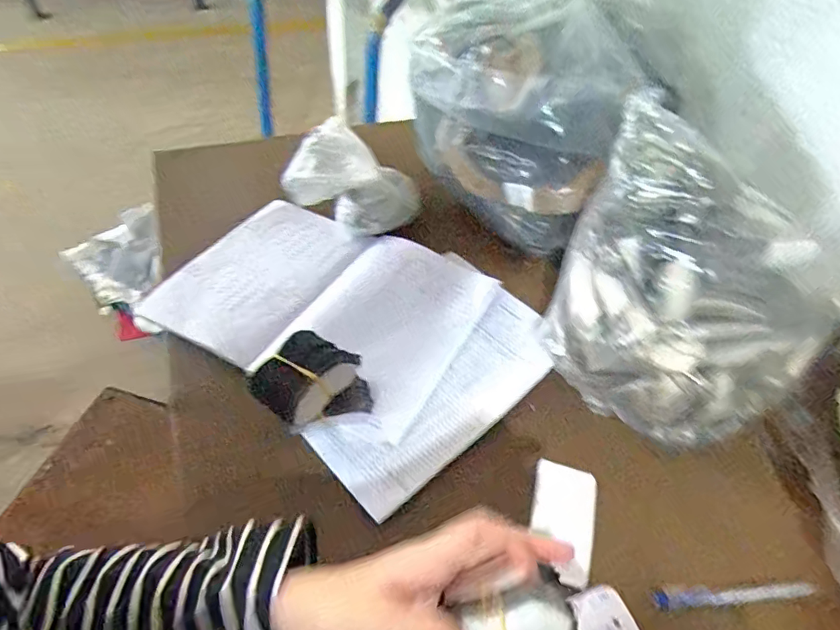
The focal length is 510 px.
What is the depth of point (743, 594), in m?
0.406
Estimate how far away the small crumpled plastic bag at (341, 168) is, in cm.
67.9
